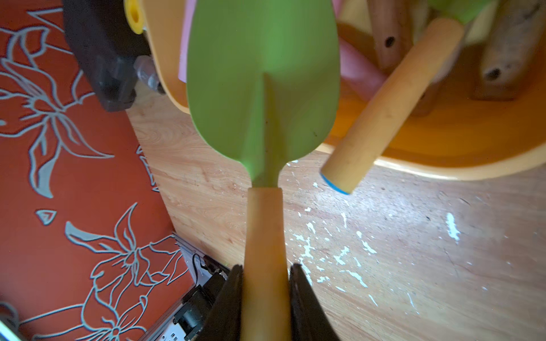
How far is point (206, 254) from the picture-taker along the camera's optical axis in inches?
24.75

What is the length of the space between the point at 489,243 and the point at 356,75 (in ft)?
0.60

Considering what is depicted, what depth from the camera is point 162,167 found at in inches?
22.36

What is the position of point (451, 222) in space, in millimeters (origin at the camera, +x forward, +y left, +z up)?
(181, -175, -49)

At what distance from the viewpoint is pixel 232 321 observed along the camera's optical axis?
0.06 meters

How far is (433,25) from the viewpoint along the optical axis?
4.78 inches

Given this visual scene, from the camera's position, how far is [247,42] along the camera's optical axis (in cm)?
9.4

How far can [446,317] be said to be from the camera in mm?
218

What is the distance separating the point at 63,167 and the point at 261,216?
2.278ft

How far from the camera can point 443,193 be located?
6.93 inches

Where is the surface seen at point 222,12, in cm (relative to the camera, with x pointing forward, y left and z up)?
(9.0, 2.1, 6.8)

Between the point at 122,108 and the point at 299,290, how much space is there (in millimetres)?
604

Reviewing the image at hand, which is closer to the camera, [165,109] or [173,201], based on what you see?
[165,109]

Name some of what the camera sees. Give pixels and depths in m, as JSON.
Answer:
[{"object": "green-bladed shovel", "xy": [263, 74], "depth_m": 0.098}]

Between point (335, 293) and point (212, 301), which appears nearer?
point (335, 293)

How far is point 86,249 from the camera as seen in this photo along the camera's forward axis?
56.3 centimetres

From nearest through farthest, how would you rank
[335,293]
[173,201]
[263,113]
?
[263,113], [335,293], [173,201]

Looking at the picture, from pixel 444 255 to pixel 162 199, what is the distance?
0.78 metres
